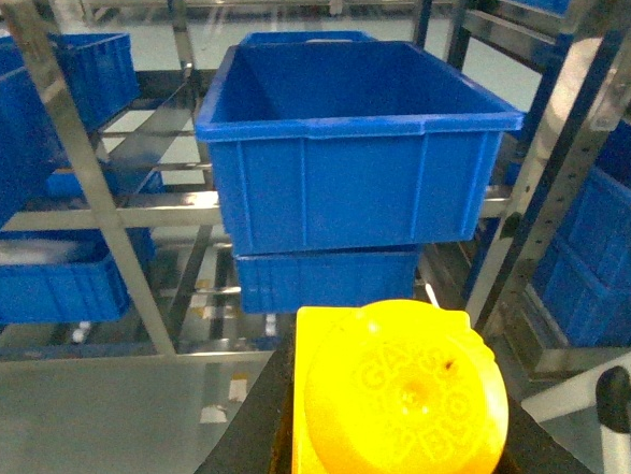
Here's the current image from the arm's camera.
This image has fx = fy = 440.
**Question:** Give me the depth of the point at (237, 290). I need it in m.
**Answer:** 1.236

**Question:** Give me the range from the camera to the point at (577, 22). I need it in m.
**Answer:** 0.539

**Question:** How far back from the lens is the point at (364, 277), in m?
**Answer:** 1.015

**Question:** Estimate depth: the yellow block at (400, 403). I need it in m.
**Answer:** 0.061

